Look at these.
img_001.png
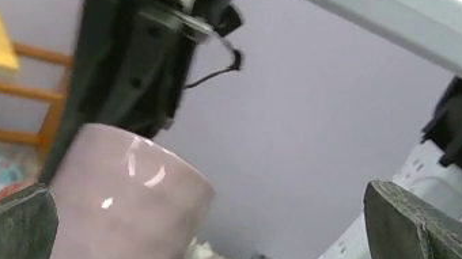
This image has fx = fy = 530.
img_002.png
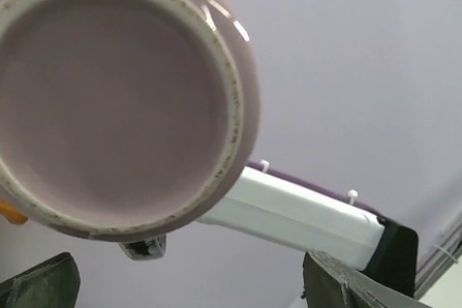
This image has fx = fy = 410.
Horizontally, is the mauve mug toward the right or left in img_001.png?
left
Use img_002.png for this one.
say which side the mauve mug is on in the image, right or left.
left
